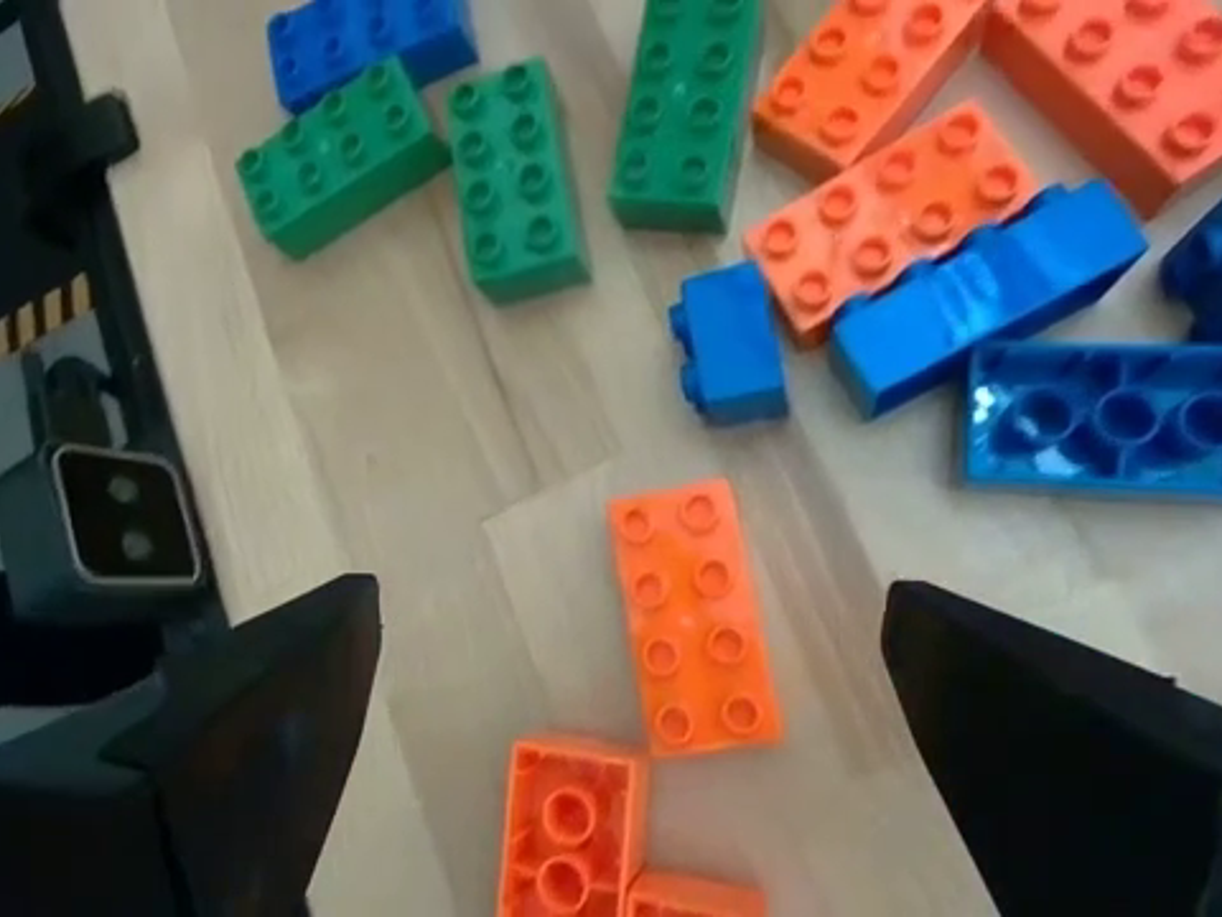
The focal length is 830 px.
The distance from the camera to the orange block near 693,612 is 19.9 centimeters.
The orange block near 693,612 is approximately 3.1 centimeters in width.
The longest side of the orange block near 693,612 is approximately 6.2 centimeters.
